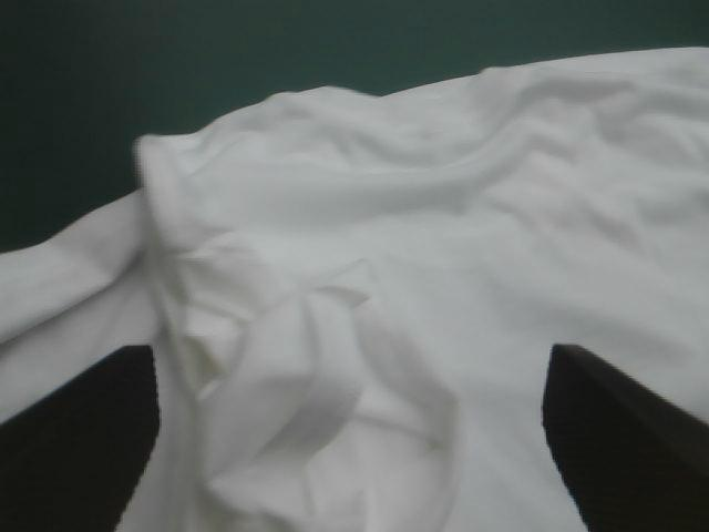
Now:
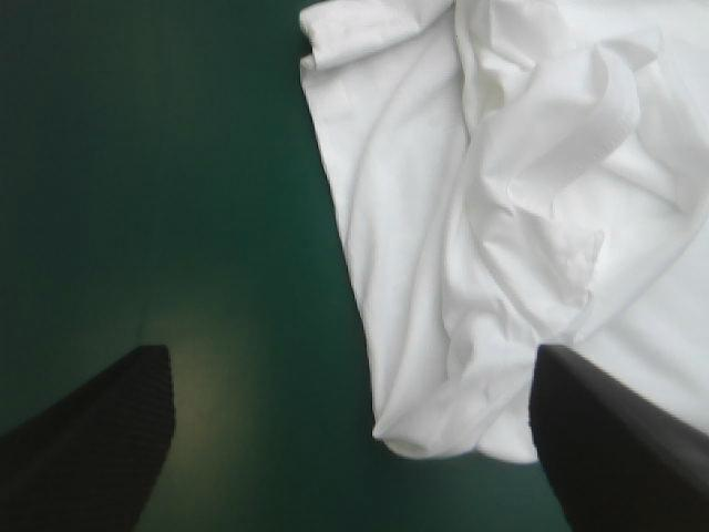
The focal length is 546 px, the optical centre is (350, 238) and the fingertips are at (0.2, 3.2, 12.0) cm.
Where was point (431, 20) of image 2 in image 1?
[123, 268]
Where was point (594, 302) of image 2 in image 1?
out of view
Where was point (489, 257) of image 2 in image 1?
out of view
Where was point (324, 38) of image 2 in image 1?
out of view
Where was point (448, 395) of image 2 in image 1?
out of view
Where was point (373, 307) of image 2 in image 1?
out of view
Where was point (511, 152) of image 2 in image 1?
[235, 442]
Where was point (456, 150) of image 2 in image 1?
[182, 420]
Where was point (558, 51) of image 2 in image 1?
[271, 298]
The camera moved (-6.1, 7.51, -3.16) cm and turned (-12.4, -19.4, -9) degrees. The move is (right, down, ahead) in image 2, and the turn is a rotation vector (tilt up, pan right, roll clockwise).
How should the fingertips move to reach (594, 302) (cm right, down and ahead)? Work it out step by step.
In image 1: out of view, so can't triangulate
Depth ≈ 29.2 cm
Right of the camera ≈ 12.9 cm
Down from the camera ≈ 3.4 cm
Offset = (right, down, depth) - fingertips = (12.9, 3.4, 29.2) - (0.2, 3.2, 12.0) = (12.7, 0.2, 17.2) cm
Would closing now pinch that exact spot? no
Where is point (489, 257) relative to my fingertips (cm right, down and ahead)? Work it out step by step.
In image 1: out of view, so can't triangulate
Depth ≈ 27.3 cm
Right of the camera = (x - centre x) * depth / focal length = (489 - 350) * 27.3 / 546 = 7.0 cm
Down from the camera = (y - centre y) * depth / focal length = (257 - 238) * 27.3 / 546 = 1.0 cm
Offset = (right, down, depth) - fingertips = (7.0, 1.0, 27.3) - (0.2, 3.2, 12.0) = (6.8, -2.2, 15.3) cm
Would closing now pinch that exact spot? no
